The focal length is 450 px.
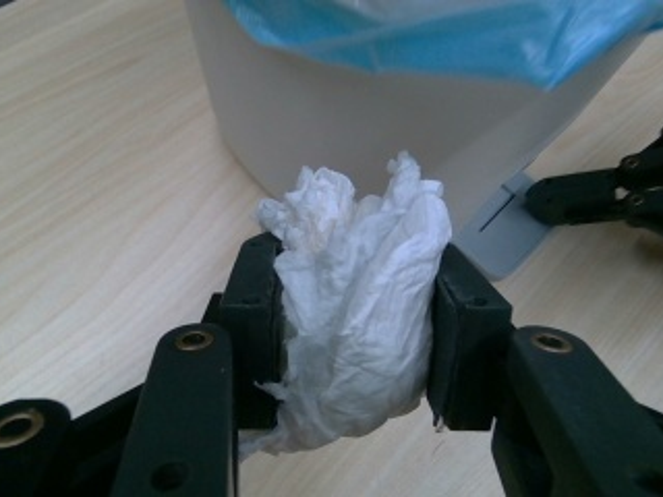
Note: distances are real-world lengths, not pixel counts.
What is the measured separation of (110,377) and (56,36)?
0.26 meters

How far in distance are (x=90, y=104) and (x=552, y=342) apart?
1.021ft

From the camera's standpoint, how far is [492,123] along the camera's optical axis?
13.9cm

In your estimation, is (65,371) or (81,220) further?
(81,220)

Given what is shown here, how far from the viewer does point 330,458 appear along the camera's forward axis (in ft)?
0.68

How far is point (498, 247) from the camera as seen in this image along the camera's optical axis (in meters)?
0.25

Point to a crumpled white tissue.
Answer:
(355, 301)

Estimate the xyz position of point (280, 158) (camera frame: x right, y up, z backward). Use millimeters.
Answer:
(-25, 44, -218)

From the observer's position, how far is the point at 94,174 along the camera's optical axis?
0.26 m

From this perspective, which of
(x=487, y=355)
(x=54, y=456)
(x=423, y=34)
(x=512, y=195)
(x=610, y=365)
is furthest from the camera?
(x=512, y=195)

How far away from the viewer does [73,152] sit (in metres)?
0.27

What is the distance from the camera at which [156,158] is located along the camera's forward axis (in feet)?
0.89

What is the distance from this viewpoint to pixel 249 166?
260 mm

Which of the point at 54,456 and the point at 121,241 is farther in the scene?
the point at 121,241

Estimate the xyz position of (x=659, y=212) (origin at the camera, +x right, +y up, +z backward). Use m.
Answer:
(0.149, 0.016, -0.211)

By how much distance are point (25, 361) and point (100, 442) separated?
19.4 centimetres

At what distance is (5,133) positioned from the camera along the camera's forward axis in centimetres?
27.3
